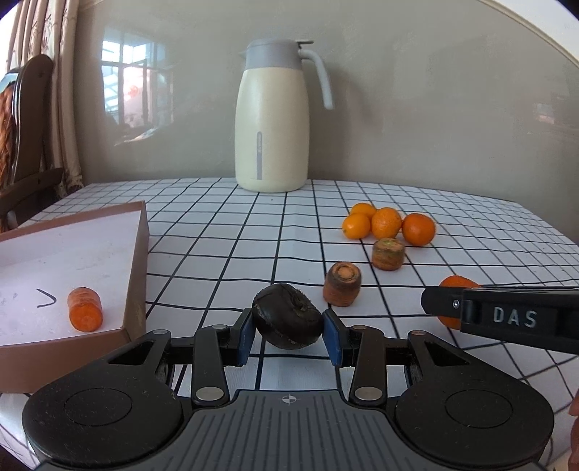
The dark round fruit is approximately 38 mm in width.
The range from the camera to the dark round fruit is 129 mm.
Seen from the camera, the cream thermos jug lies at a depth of 387 mm.
